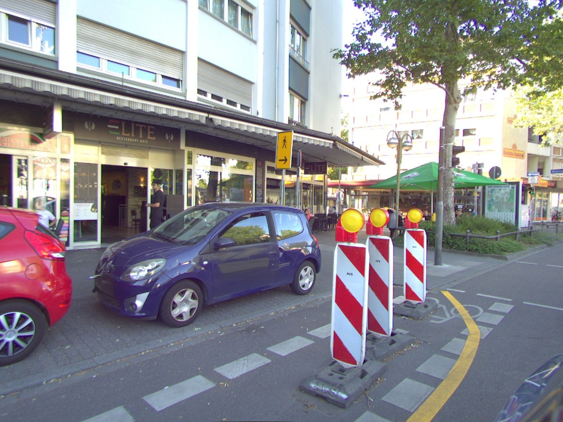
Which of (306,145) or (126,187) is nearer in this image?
(306,145)

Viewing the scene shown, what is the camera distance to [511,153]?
30.9 m

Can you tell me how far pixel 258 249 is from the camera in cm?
505

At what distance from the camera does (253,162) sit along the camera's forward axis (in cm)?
1344

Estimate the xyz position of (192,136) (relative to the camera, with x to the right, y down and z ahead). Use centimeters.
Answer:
(-281, -225, 1077)

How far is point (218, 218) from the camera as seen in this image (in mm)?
4742

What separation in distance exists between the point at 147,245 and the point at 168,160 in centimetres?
720

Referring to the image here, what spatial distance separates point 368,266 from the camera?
8428mm

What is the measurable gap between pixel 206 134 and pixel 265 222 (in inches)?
264

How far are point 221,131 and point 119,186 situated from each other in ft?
29.5

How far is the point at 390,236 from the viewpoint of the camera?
386cm

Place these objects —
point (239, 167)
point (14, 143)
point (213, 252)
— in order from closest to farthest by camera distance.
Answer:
1. point (213, 252)
2. point (14, 143)
3. point (239, 167)

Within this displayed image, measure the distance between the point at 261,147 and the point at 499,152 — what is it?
2495 centimetres

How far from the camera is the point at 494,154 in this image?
30401mm

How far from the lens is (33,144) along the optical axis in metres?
7.75

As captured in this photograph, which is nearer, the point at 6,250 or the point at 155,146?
the point at 6,250

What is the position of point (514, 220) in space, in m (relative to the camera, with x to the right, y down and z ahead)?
(8.95, 0.35, 14.23)

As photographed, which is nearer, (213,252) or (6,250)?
(6,250)

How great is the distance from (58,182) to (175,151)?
146 inches

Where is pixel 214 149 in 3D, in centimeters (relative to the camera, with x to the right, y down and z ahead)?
(-228, -197, 1160)

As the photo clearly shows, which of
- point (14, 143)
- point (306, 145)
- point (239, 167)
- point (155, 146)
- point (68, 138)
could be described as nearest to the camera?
point (14, 143)

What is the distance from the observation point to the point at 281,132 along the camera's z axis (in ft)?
28.5

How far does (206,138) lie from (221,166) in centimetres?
114
